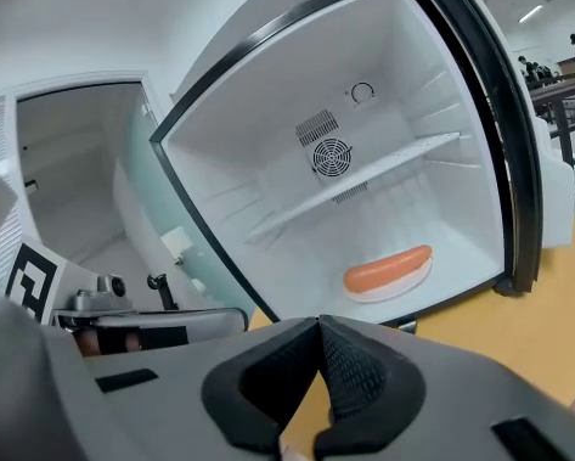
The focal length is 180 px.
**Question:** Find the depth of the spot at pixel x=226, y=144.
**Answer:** around 0.338 metres

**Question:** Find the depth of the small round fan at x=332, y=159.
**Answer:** around 0.372 metres

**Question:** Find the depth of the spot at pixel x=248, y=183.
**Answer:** around 0.402 metres

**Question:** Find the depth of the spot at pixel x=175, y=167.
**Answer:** around 0.255 metres

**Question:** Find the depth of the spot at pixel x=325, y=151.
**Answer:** around 0.372 metres

